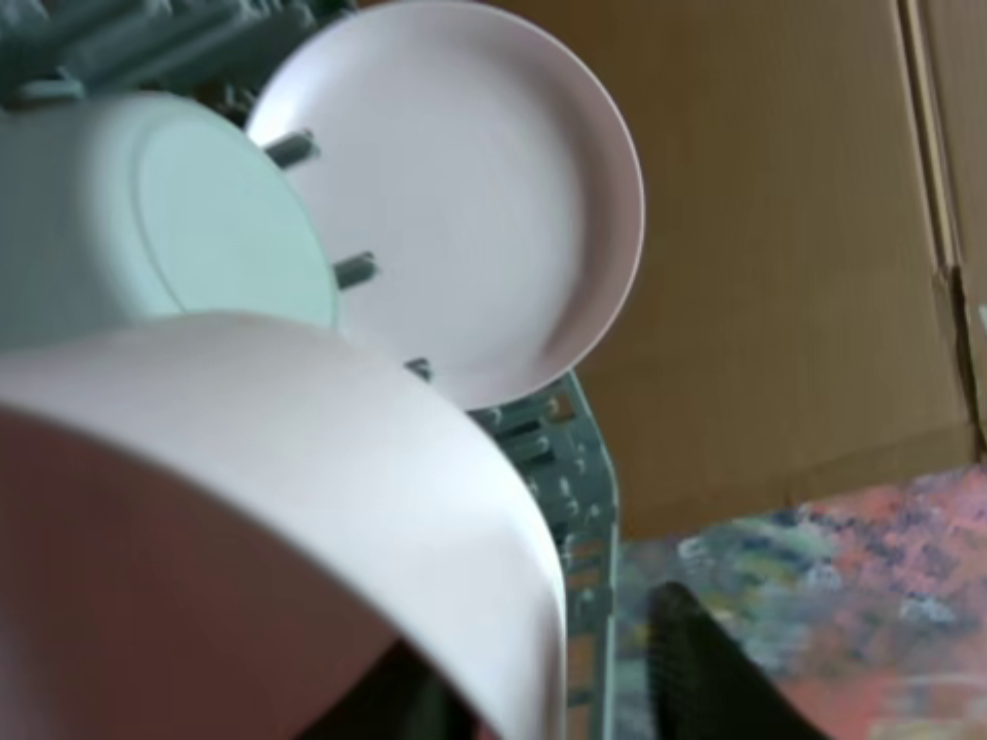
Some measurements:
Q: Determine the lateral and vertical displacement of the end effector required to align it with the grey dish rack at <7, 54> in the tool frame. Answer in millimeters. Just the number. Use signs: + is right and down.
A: -164, -71
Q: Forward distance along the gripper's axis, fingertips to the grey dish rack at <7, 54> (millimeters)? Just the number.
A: 144
